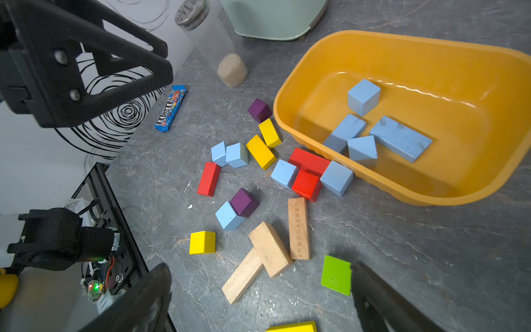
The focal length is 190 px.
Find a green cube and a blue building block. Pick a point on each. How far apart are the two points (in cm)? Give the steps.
Green cube: pixel (336, 279), depth ~ 20.0 cm
Blue building block: pixel (408, 143), depth ~ 22.5 cm
Gap in the image plane ~ 17.0 cm
Depth gap = 22.5 - 20.0 = 2.5 cm
Straight-line distance = sqrt(gap in the image plane**2 + depth gap**2) = sqrt(17.0**2 + 2.5**2) = 17.2 cm
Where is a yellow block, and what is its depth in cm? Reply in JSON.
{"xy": [257, 148], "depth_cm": 32.8}
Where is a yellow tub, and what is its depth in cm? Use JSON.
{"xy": [456, 89], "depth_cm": 22.3}
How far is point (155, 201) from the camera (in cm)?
41.7
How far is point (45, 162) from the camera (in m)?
0.524
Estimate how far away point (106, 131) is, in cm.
58.3
